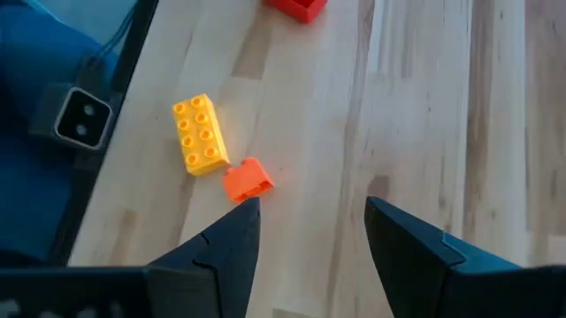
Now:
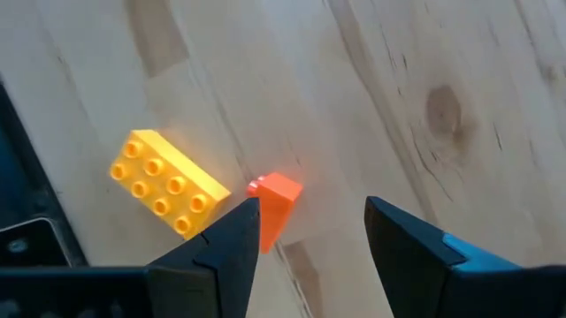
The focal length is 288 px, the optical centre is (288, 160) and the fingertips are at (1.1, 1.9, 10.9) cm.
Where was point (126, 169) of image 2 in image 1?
[185, 109]
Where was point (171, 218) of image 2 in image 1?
[188, 151]
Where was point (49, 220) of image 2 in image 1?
[111, 110]
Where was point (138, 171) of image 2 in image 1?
[191, 114]
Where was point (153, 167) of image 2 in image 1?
[201, 117]
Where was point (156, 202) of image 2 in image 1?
[187, 137]
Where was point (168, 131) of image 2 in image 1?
[219, 107]
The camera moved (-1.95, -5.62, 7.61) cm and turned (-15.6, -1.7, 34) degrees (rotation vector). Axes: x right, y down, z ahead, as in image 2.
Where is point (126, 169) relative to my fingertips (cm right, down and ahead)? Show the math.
In image 1: (185, 109)
Lens distortion: small
With the camera's turn undone = (185, 109) rotated by (15.6, 1.7, -34) degrees = (154, 98)
Disparity in y = 98 - 169 = -71 px
Pixels from centre = 98 - 160 = -62 px
Depth = (focal length * move down - pixels from centre * move ahead) / disparity = (288 * (-5.62) - (-62) * 7.61) / (-71) = (-1618.56 - (-471.82)) / (-71) = -1146.74 / (-71) = 16.2 cm
Right of the camera = (x - centre x) * depth / focal length = (126 - 288) * 16.2 / 288 = -9.1 cm
Down from the camera = (y - centre y) * depth / focal length = (169 - 160) * 16.2 / 288 = 0.5 cm
Offset = (right, down, depth) - fingertips = (-9.1, 0.5, 16.2) - (1.1, 1.9, 10.9) = (-10.2, -1.4, 5.3) cm
If I closed now, would that point be between the fingertips? no
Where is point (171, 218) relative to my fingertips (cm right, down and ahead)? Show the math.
In image 1: (188, 151)
Lens distortion: small
With the camera's turn undone = (188, 151) rotated by (15.6, 1.7, -34) degrees = (185, 132)
Disparity in y = 132 - 218 = -86 px
Pixels from centre = 132 - 160 = -28 px
Depth = (focal length * move down - pixels from centre * move ahead) / disparity = (288 * (-5.62) - (-28) * 7.61) / (-86) = (-1618.56 - (-213.08)) / (-86) = -1405.48 / (-86) = 16.3 cm
Right of the camera = (x - centre x) * depth / focal length = (171 - 288) * 16.3 / 288 = -6.6 cm
Down from the camera = (y - centre y) * depth / focal length = (218 - 160) * 16.3 / 288 = 3.3 cm
Offset = (right, down, depth) - fingertips = (-6.6, 3.3, 16.3) - (1.1, 1.9, 10.9) = (-7.7, 1.4, 5.4) cm
If I closed now, would that point be between the fingertips? no
